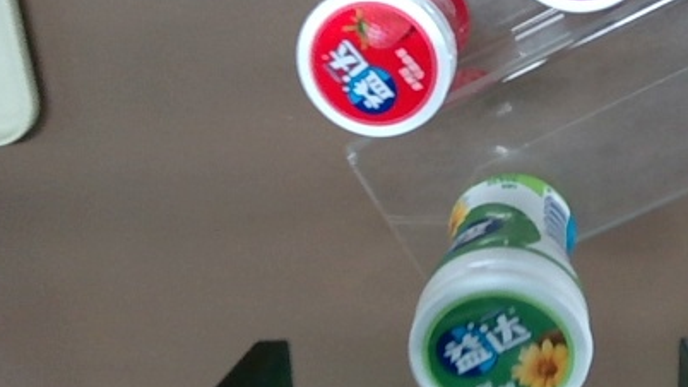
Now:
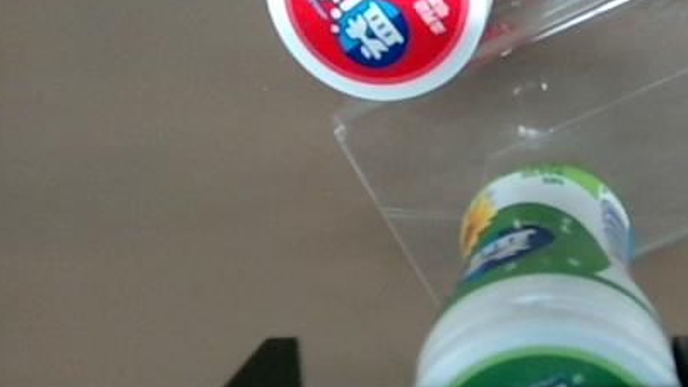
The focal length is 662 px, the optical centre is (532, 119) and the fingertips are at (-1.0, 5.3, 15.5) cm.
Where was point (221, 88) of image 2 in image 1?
[254, 119]
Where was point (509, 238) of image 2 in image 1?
[474, 228]
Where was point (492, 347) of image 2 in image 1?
[457, 294]
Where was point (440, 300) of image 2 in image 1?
[428, 275]
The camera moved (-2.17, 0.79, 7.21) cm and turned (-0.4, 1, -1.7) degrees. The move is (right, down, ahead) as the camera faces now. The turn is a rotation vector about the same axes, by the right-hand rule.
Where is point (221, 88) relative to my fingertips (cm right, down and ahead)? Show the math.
In image 1: (254, 119)
Lens distortion: small
Corrected for the turn = (254, 119) rotated by (0.4, -1, 1.7) degrees = (240, 106)
Disparity in x = 240 − 221 = 19 px
Pixels from centre = 240 − 532 = -292 px
Depth = (focal length × move right − pixels from centre × move ahead) ÷ disparity = (662 × (-2.17) − (-292) × 7.21) ÷ 19 = (-1436.54 − (-2105.32)) ÷ 19 = 668.78 ÷ 19 = 35.2 cm
Right of the camera = (x − centre x) × depth ÷ focal length = (221 − 532) × 35.2 ÷ 662 = -16.5 cm
Down from the camera = (y − centre y) × depth ÷ focal length = (88 − 119) × 35.2 ÷ 662 = -1.6 cm
Offset = (right, down, depth) − fingertips = (-16.5, -1.6, 35.2) − (-1.0, 5.3, 15.5) = (-15.5, -6.9, 19.7) cm
If I closed now, would that point be between the fingertips? no
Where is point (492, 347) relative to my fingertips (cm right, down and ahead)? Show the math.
In image 1: (457, 294)
Lens distortion: small
Corrected for the turn = (457, 294) rotated by (0.4, -1, 1.7) degrees = (440, 287)
Disparity in y = 287 − 347 = -60 px
Pixels from centre = 287 − 119 = 168 px
Depth = (focal length × move down − pixels from centre × move ahead) ÷ disparity = (662 × 0.79 − 168 × 7.21) ÷ (-60) = (522.98 − 1211.28) ÷ (-60) = -688.3 ÷ (-60) = 11.5 cm
Right of the camera = (x − centre x) × depth ÷ focal length = (492 − 532) × 11.5 ÷ 662 = -0.7 cm
Down from the camera = (y − centre y) × depth ÷ focal length = (347 − 119) × 11.5 ÷ 662 = 4.0 cm
Offset = (right, down, depth) − fingertips = (-0.7, 4.0, 11.5) − (-1.0, 5.3, 15.5) = (0.3, -1.3, -4.0) cm
If I closed now, would that point be between the fingertips? no
